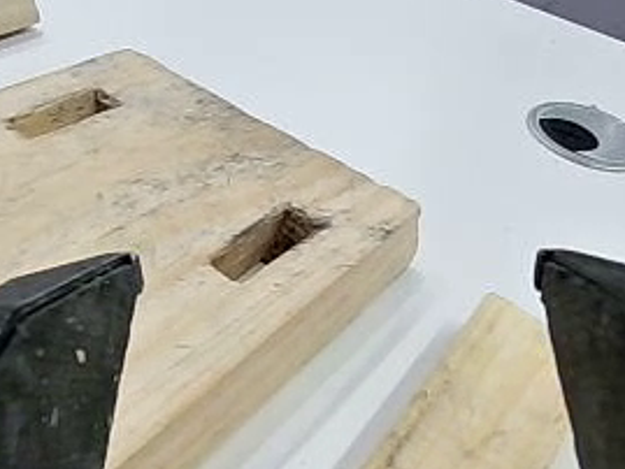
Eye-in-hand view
Looking at this photo, what's the depth of the point at 489,272?
=> approx. 0.244 m
The point at 519,40 is how far from the point at 101,228?
=> approx. 0.293 m
For this image, determine the depth of the point at 519,40.
=> approx. 0.402 m
